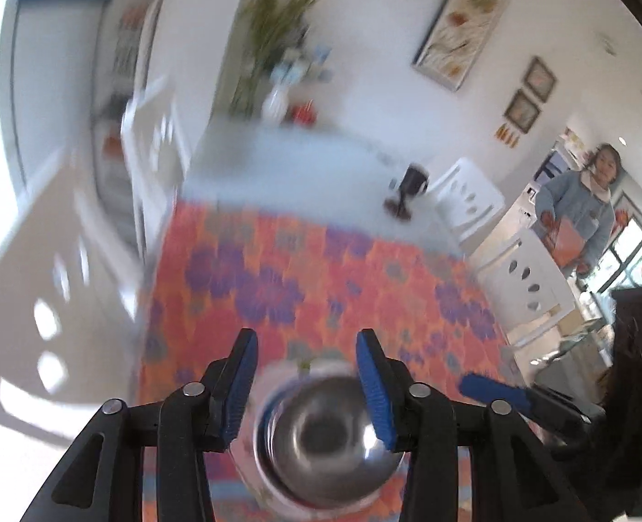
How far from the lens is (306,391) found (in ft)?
0.678

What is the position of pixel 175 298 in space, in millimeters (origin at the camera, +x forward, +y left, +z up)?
(346, 196, -51)

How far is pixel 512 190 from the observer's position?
1479mm

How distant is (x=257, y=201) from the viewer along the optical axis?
0.572 m

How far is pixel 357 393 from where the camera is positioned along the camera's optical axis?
22.4 centimetres

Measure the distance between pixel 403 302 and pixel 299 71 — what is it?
799mm

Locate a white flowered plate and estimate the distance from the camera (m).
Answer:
(272, 484), 0.164 m

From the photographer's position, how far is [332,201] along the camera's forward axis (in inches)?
27.06

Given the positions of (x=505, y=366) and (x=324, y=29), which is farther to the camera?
(x=324, y=29)

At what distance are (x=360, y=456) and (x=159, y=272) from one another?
0.347m

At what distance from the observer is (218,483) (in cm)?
21.4

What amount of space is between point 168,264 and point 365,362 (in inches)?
14.41

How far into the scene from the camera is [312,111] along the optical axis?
37.44 inches

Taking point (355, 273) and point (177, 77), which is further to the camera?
point (177, 77)

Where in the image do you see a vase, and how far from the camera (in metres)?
(275, 103), 0.869 metres

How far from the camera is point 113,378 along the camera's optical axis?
307 millimetres

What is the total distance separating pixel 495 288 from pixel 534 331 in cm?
22.6

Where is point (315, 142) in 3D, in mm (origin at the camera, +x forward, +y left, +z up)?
(927, 14, 412)

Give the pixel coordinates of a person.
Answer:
(583, 199)

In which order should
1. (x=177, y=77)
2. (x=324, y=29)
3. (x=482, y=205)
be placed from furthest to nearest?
(x=482, y=205) > (x=324, y=29) > (x=177, y=77)
